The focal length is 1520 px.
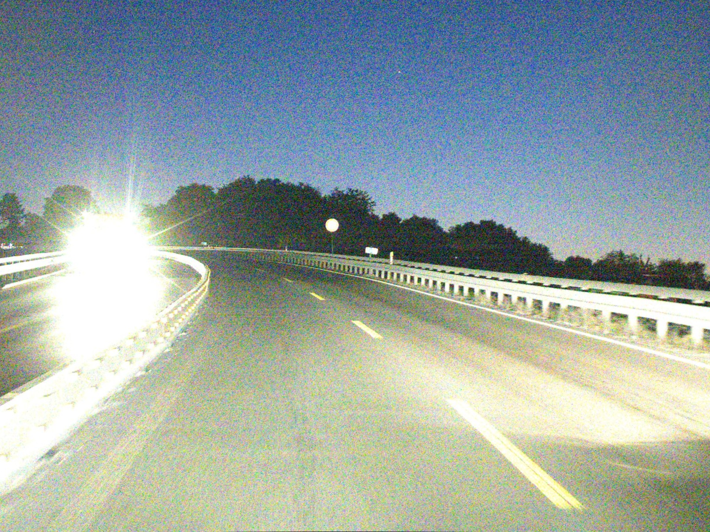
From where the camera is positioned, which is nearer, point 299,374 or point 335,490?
point 335,490

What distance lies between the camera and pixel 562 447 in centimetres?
1161

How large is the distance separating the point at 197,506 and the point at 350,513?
907 millimetres

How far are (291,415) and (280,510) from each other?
487cm

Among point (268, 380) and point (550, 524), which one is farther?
point (268, 380)

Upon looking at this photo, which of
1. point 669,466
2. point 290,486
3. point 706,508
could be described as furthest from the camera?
point 669,466

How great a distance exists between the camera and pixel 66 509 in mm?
8699

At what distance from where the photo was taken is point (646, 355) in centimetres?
2168

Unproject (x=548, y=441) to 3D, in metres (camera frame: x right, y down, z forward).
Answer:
(1.53, 1.38, 12.03)

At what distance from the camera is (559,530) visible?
8331 millimetres

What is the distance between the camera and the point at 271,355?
68.0 feet

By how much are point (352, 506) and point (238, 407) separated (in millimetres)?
5241

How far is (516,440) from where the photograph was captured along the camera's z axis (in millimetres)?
12027

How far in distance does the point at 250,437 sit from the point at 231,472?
1809mm

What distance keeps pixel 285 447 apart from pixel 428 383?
19.2 ft

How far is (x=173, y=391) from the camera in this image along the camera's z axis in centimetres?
1554

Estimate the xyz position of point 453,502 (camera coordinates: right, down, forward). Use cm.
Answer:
(58, 140, 905)

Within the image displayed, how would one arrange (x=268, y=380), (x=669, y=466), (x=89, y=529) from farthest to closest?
(x=268, y=380)
(x=669, y=466)
(x=89, y=529)

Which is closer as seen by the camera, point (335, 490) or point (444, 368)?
point (335, 490)

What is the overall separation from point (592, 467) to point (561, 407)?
12.6 ft

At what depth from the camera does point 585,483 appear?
9.85m

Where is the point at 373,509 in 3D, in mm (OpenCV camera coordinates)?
(107, 1404, 8832)

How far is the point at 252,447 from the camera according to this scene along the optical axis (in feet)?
37.1
